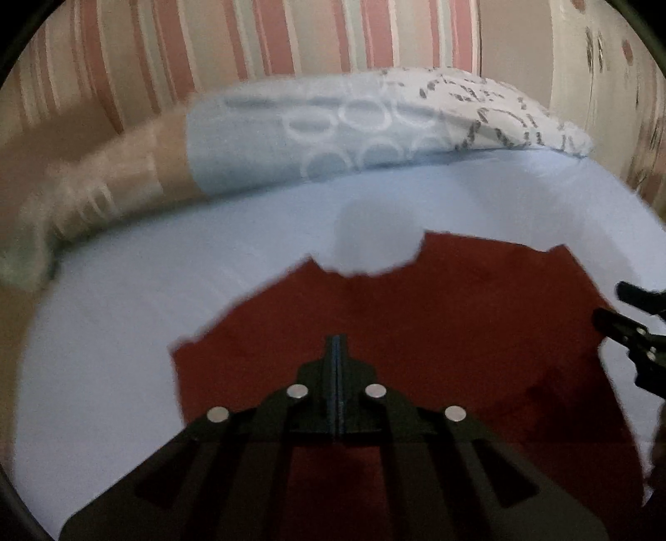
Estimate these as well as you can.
How far does the camera sit from point (157, 165) (mm)? -> 372 millimeters.
Guess how far point (506, 239) is from the lens. Use mm. -> 288 millimeters.
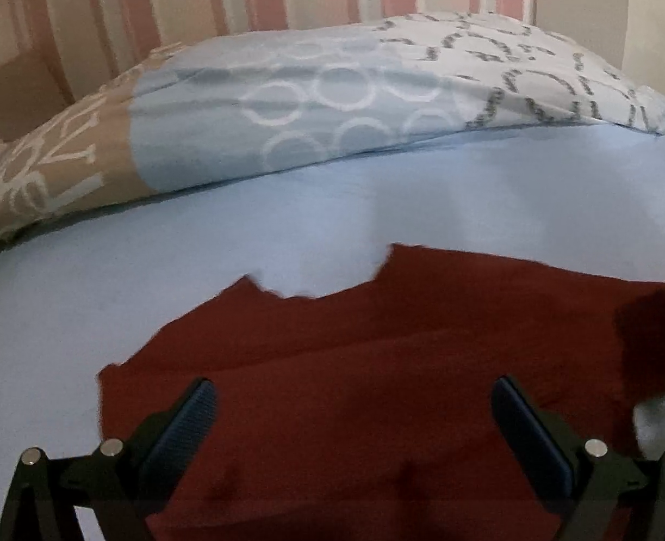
How far does the camera sit from point (244, 329) (mm)? -> 275 millimeters.
Guess how far point (224, 449) is from the lens. Use mm. -> 204 millimeters.
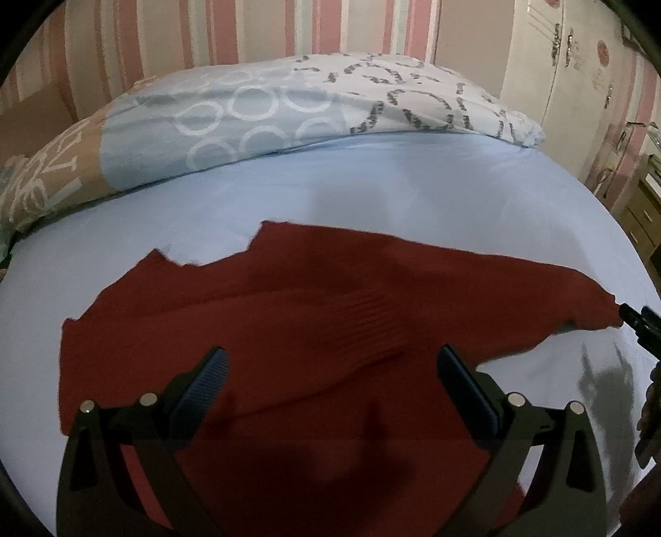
How far does the camera sit from point (457, 335) (mm)? -> 207 millimeters.
Guess how far point (359, 177) is from the lens. Use mm. -> 373 millimeters.
